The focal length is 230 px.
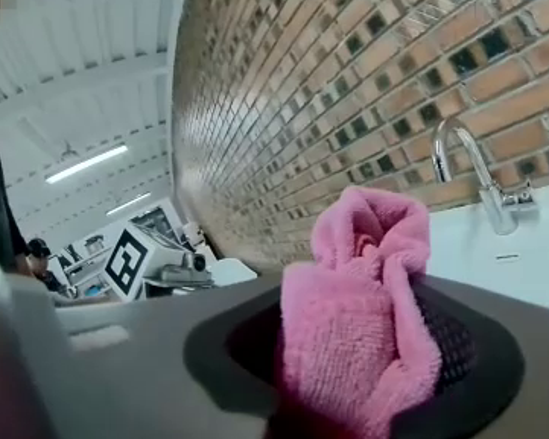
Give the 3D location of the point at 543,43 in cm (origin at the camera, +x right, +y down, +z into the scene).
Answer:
(39.7, -25.5, 11.8)

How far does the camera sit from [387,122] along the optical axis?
1.535ft

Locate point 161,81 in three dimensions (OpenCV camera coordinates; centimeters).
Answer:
(-151.7, -158.9, 259.7)

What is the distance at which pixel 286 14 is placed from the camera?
537 millimetres

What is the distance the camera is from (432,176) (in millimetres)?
442

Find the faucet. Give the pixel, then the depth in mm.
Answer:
[482, 176], 287 mm

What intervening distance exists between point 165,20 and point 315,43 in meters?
2.111

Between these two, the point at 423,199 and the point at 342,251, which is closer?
the point at 342,251

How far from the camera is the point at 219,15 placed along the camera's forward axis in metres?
0.851

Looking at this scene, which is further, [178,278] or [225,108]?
[225,108]

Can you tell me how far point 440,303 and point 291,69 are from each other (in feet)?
2.517

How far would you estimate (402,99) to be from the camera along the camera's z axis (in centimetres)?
40.1

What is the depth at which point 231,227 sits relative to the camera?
2482 mm

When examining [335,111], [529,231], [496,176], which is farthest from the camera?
[335,111]

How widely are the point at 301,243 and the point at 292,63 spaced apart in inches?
34.87

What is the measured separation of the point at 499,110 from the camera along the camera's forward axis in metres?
0.244

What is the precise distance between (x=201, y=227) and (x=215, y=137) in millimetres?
3190

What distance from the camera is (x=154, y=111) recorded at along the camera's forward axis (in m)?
3.191
